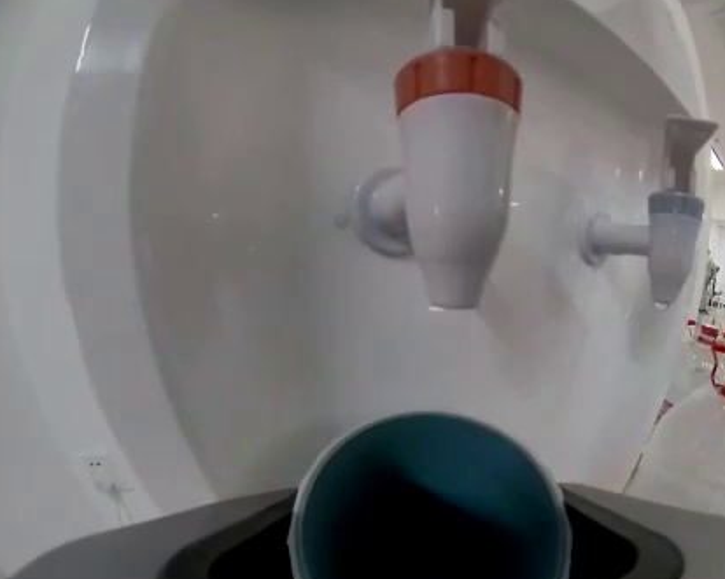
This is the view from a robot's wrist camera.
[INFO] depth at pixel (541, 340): 11.1 centimeters.
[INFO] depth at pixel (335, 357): 9.6 centimeters.
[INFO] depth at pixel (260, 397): 9.0 centimeters.
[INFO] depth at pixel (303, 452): 9.5 centimeters.
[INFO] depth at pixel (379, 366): 9.9 centimeters.
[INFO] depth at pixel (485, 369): 10.8 centimeters.
